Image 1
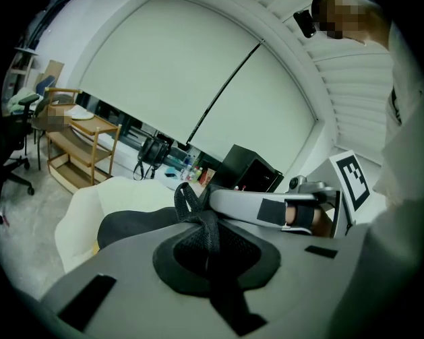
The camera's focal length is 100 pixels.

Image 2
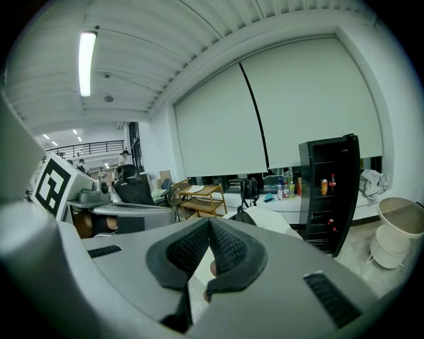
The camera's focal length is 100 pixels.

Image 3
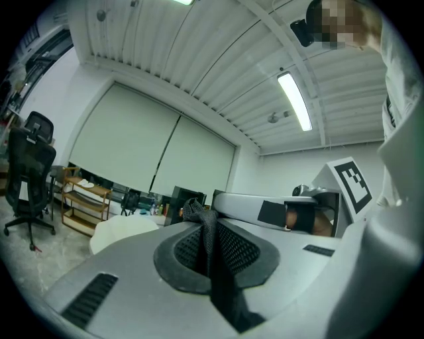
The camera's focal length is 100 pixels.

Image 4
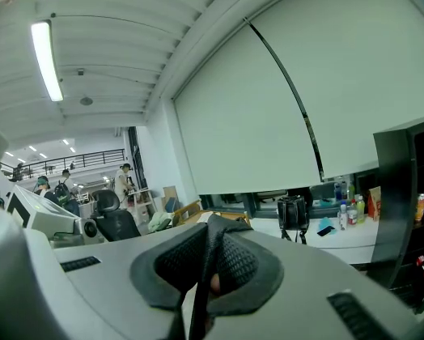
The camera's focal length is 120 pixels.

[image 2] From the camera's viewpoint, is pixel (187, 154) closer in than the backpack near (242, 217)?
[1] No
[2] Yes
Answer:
1
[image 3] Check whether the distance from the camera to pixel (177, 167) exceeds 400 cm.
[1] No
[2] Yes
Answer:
1
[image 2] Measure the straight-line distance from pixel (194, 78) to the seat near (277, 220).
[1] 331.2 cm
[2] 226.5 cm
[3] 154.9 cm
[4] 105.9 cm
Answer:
2
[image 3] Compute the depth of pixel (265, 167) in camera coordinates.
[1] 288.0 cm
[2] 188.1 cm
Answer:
1
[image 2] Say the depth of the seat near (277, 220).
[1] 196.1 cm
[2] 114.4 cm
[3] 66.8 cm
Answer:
3
